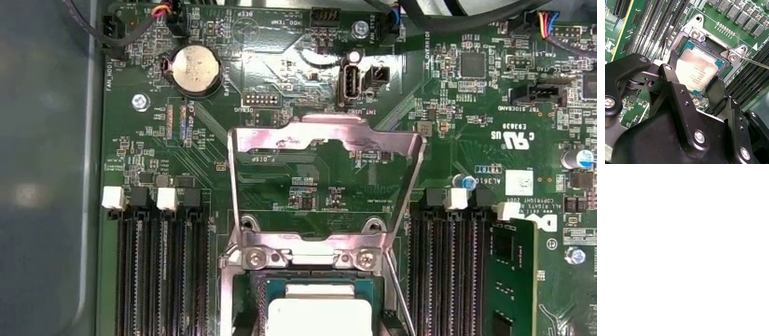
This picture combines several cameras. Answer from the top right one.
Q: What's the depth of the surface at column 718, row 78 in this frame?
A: 144 mm
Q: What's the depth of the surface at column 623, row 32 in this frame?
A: 108 mm
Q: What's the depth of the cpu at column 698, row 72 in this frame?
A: 148 mm
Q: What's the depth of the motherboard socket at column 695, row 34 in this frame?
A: 132 mm
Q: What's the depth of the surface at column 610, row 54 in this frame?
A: 151 mm
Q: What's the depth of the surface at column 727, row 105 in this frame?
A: 112 mm
